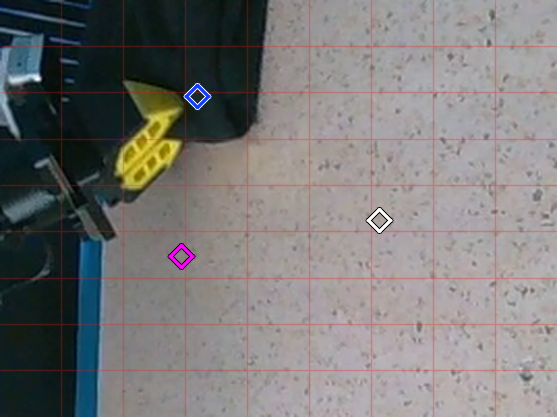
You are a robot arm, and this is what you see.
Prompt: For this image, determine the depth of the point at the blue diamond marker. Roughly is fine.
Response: 20 inches

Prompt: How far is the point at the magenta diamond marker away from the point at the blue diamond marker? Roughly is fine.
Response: 5 inches

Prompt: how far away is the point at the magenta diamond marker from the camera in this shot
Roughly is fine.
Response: 23 inches

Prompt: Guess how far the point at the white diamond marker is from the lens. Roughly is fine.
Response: 16 inches

